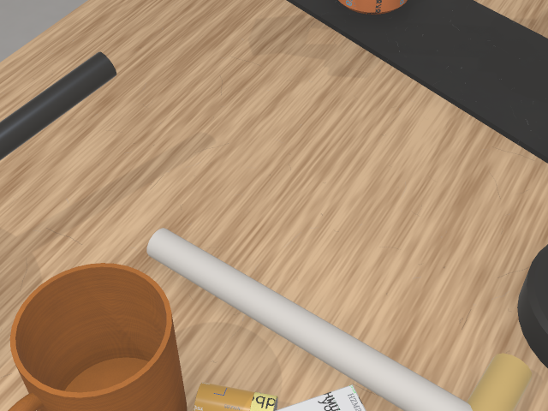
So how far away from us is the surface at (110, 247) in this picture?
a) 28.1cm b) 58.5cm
b
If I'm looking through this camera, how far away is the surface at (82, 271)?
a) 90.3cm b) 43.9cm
b
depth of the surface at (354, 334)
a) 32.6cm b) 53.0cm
b
